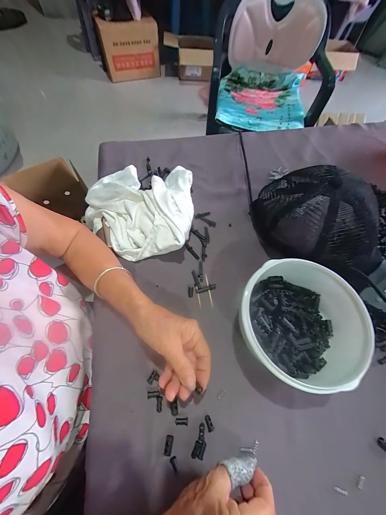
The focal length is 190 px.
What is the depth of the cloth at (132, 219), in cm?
37.9
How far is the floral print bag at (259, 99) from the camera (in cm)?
84.6
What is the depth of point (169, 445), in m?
0.244
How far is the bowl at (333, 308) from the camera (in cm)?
28.4
